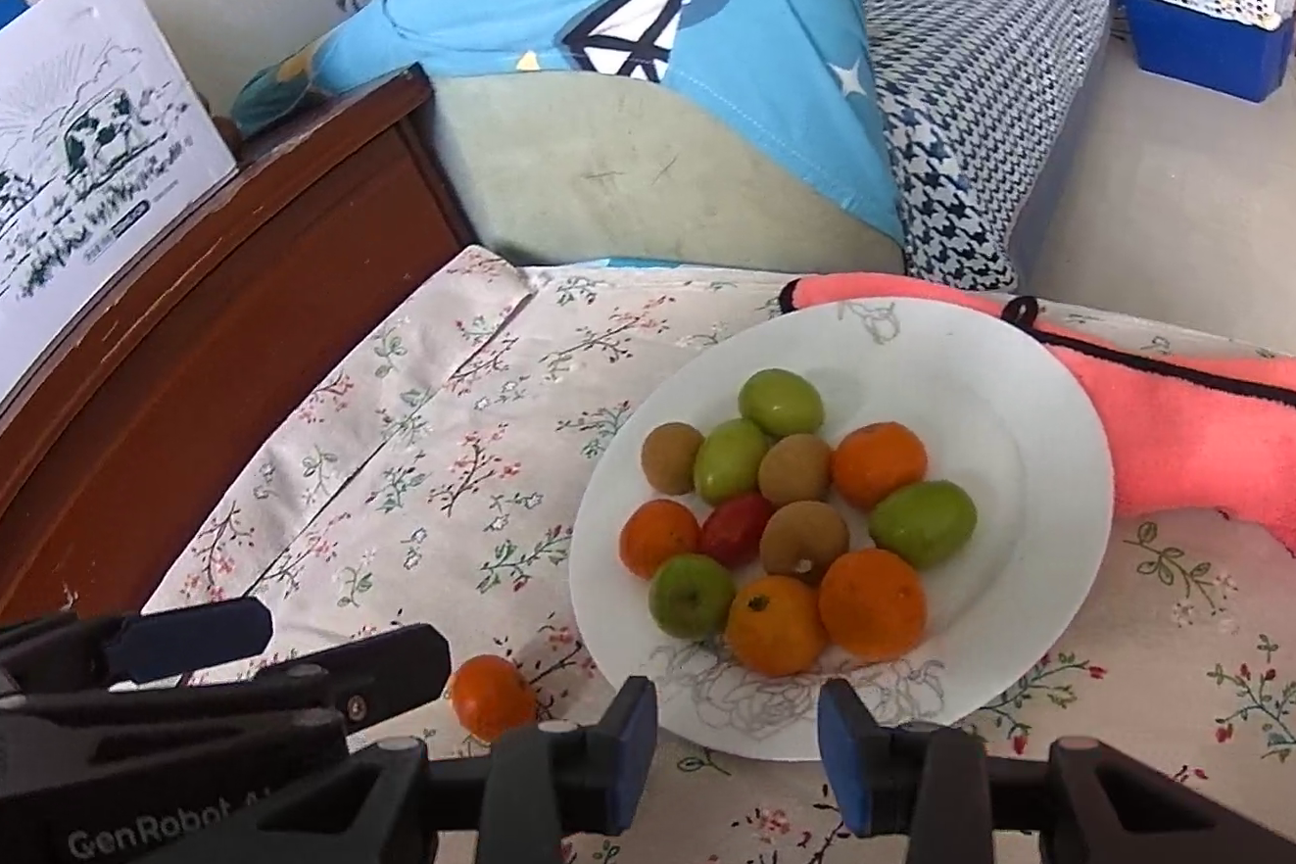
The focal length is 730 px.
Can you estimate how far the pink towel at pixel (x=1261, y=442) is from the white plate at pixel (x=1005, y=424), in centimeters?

Roughly 9.9 cm in a straight line.

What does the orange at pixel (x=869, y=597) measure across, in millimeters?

My estimate is 33 mm.

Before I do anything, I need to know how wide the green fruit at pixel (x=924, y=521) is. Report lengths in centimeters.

Approximately 3.2 cm.

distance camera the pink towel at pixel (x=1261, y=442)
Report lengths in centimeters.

Close to 19.6 cm.

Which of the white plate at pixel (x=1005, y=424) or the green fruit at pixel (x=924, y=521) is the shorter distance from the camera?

The green fruit sits closer.

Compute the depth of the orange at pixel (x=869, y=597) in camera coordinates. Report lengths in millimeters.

That's 214 mm.

